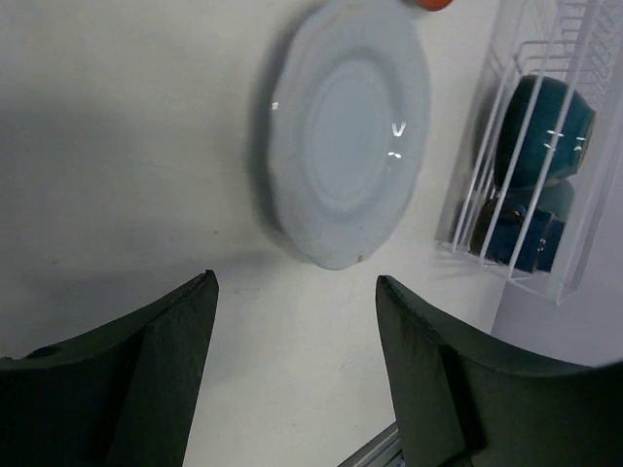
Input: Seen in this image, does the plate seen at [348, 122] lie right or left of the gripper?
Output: right
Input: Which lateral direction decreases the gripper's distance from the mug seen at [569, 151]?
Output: right
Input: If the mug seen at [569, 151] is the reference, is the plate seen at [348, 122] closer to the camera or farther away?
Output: closer
